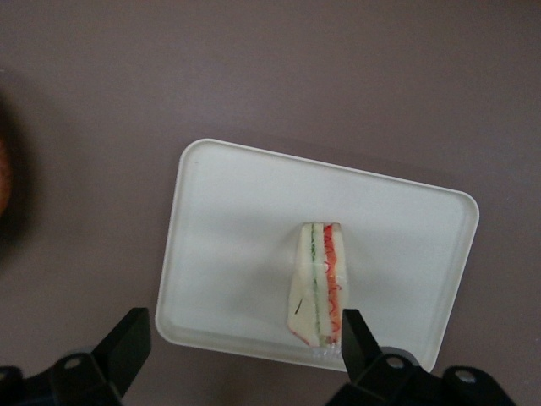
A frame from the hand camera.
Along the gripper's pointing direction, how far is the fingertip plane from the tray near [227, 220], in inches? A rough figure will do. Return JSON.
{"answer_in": 10}
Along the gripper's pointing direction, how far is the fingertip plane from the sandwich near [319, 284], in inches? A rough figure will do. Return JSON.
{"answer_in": 7}
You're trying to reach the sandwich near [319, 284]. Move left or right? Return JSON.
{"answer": "right"}
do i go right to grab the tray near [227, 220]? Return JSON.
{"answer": false}
